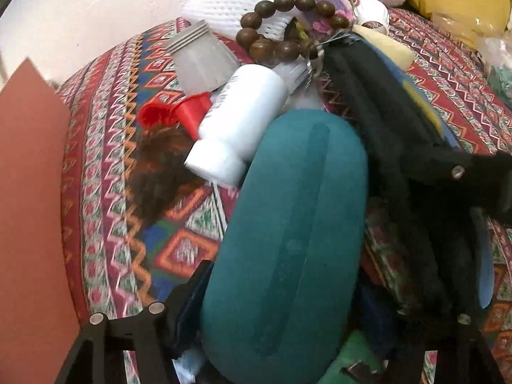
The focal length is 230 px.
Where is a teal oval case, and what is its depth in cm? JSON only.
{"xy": [277, 303], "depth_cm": 7.9}
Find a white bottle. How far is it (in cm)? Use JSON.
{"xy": [254, 95], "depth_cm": 12.6}
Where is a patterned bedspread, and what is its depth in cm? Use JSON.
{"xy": [121, 265], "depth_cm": 13.4}
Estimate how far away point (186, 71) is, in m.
0.156
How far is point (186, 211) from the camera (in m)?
0.150
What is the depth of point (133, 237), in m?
0.143
